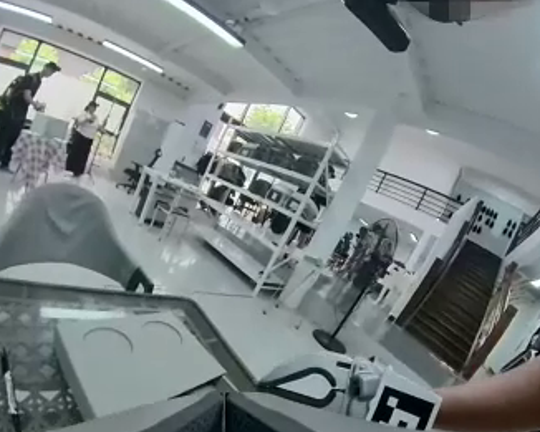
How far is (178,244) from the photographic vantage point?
308.1cm

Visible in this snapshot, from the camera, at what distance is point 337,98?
10.948ft

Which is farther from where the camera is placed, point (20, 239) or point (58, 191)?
point (58, 191)

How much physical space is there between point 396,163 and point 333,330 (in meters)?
6.660

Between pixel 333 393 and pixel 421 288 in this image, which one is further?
pixel 421 288

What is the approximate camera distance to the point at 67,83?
3970mm

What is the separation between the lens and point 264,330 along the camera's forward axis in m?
2.073

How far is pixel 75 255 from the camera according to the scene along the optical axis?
2.242 feet

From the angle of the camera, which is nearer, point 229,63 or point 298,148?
point 298,148

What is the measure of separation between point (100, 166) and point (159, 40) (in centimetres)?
289.4

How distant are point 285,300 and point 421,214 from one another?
6327 mm

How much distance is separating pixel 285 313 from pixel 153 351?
2.460 m

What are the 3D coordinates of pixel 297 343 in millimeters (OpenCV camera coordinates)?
(285, 1154, 2117)

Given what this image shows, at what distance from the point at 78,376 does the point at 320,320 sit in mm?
2931

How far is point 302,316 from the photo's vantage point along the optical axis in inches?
107.07

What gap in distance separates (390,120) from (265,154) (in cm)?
153.6

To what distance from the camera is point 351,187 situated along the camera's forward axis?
297.3cm

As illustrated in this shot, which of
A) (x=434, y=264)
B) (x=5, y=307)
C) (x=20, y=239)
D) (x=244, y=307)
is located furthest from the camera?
(x=434, y=264)

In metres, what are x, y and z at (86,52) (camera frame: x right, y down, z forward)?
(-3.437, -3.552, 3.951)

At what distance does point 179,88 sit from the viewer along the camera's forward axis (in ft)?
16.490

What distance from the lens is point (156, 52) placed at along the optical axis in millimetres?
3679

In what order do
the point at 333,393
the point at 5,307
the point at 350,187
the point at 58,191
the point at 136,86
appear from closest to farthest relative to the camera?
the point at 333,393 < the point at 5,307 < the point at 58,191 < the point at 350,187 < the point at 136,86

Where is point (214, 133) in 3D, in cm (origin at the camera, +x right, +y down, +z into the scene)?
(-122.6, -194.6, 571.0)
